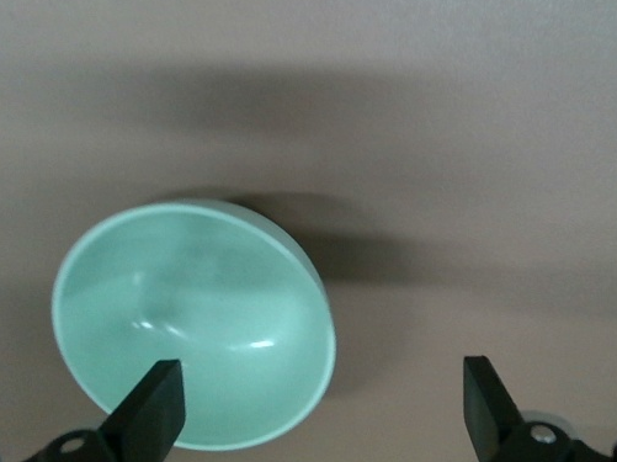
Q1. Would a ruler show the look-alike green bowl as wider than 10 cm?
(A) No
(B) Yes
A1. (B)

